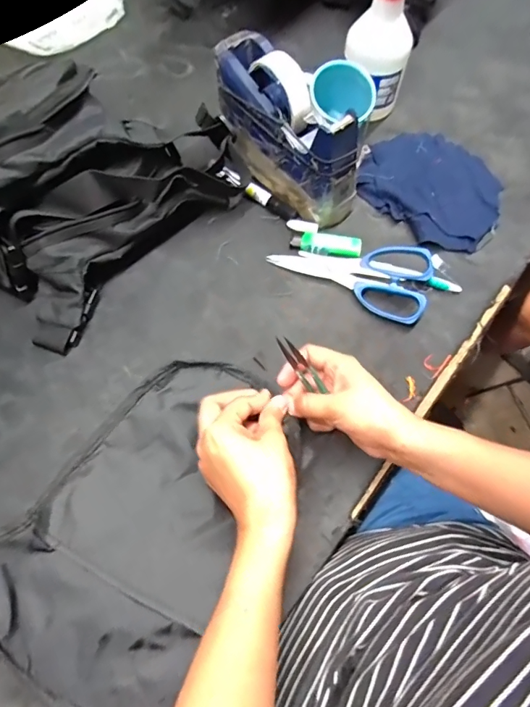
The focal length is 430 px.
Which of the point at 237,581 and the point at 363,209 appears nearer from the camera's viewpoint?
the point at 237,581

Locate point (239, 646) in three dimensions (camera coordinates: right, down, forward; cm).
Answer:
(-1.5, 17.6, 26.0)

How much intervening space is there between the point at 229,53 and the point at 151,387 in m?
0.374

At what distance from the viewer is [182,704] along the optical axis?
0.838 ft

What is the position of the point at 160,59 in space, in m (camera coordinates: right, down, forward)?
(-0.155, -0.435, 0.638)

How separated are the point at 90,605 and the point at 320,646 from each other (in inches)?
6.81

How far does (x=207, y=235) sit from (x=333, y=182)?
157 millimetres

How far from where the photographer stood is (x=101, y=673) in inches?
11.89

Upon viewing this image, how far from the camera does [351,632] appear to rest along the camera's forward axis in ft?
1.012

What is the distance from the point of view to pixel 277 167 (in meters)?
0.498

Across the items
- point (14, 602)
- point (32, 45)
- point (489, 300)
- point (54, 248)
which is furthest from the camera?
point (32, 45)

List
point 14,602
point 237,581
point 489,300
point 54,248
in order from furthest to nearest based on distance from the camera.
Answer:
point 489,300
point 54,248
point 14,602
point 237,581

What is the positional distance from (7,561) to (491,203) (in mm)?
616

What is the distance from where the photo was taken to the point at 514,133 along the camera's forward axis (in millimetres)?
577

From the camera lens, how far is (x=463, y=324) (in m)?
0.467

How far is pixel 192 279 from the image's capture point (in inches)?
19.26

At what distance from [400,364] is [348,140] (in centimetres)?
23.4

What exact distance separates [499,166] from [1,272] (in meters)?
0.595

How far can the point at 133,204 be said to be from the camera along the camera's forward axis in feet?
1.507

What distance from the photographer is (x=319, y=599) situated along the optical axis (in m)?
0.353

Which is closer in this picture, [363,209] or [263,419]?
[263,419]

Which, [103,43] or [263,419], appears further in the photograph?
[103,43]

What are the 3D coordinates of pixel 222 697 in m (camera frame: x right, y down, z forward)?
(-0.024, 0.196, 0.246)
